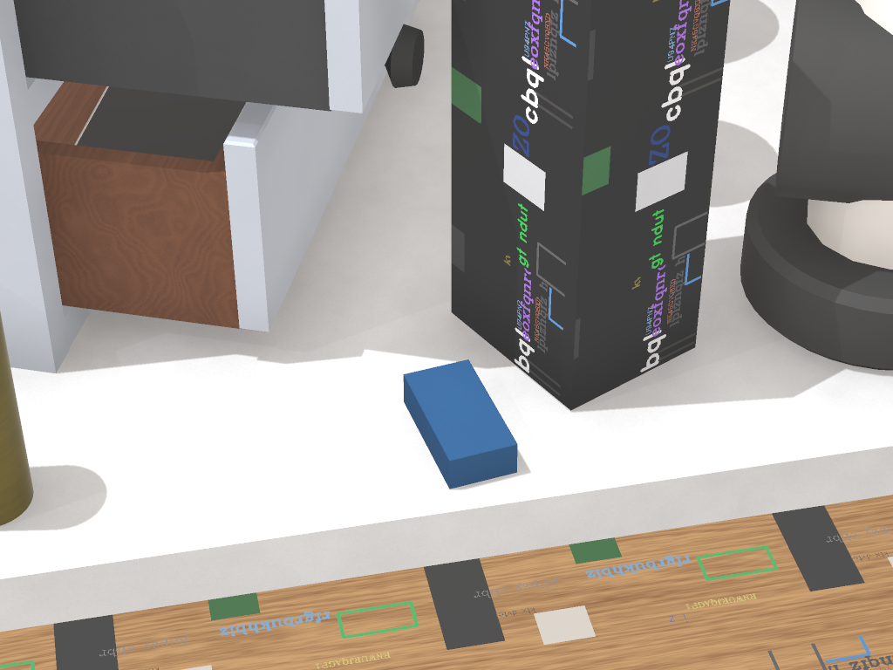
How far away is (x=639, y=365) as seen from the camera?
75.4 centimetres

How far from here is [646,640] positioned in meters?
1.49

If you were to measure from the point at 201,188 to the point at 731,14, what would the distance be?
14.57 inches

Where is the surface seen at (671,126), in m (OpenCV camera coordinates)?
(0.080, -0.075, 0.690)

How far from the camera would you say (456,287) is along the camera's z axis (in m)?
0.78

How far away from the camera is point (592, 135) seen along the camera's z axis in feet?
2.19

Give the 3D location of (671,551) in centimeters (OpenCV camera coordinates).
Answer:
(18.3, 17.6, 156.9)

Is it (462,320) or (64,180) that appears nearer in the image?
(64,180)

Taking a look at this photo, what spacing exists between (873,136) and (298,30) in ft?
0.70

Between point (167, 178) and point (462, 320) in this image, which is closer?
point (167, 178)

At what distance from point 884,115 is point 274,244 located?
0.23 m

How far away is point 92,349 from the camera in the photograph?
77.3cm

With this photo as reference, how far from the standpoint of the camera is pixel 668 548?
5.158 feet

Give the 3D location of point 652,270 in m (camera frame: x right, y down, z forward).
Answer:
(0.078, -0.024, 0.728)

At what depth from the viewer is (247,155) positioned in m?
0.70

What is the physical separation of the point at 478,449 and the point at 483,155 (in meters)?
0.11

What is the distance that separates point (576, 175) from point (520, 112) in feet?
0.11

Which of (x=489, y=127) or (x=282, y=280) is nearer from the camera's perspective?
(x=489, y=127)

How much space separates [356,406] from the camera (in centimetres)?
74.5

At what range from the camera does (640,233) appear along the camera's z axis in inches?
27.99

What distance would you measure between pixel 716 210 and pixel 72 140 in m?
0.29
